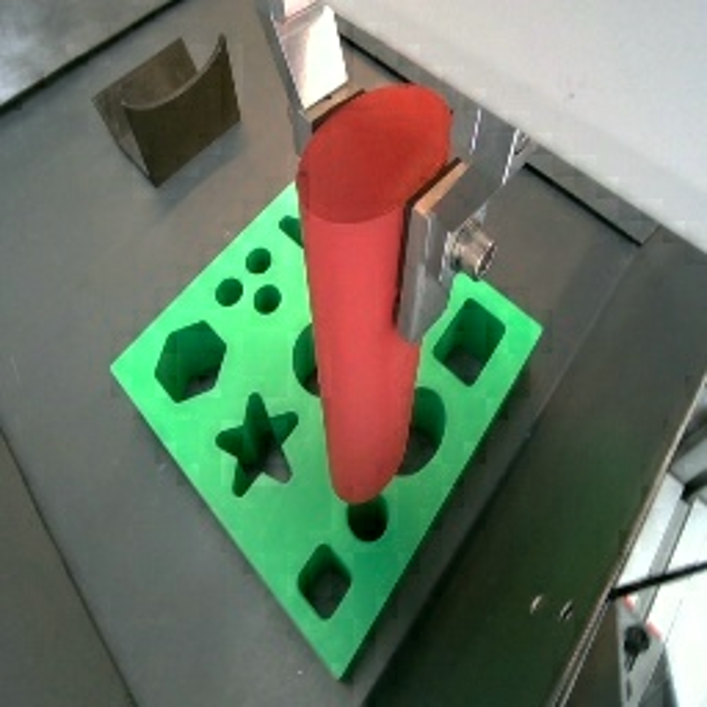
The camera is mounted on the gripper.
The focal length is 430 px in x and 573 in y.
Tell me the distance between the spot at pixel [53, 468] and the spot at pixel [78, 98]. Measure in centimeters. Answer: 38.2
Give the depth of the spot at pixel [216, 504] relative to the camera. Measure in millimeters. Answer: 276
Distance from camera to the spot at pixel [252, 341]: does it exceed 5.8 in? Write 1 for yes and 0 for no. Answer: 1
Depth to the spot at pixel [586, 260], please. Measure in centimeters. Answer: 41.0
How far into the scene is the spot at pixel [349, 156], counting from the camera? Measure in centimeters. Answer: 12.4
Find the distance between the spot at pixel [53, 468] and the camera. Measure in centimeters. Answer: 34.2
